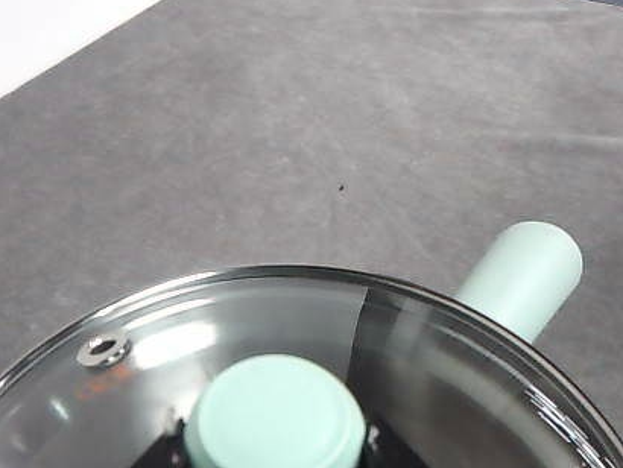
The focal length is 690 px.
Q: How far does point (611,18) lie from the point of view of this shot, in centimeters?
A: About 65.0 cm
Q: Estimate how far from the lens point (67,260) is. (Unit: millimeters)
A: About 404 mm
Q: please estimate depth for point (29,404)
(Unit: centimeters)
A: About 15.6 cm
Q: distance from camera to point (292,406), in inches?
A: About 4.3 in
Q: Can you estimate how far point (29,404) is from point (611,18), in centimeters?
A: About 64.0 cm
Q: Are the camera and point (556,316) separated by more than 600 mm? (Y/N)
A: N
